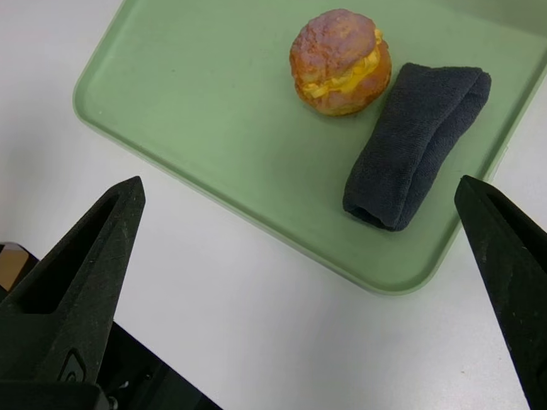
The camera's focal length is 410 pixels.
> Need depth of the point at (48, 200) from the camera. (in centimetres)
41.3cm
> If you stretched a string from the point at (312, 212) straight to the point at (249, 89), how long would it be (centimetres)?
12.8cm
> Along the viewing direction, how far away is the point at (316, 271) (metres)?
0.322m
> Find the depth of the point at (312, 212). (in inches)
13.0in
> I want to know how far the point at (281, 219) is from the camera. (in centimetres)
33.7cm
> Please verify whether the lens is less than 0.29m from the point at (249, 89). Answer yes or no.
no
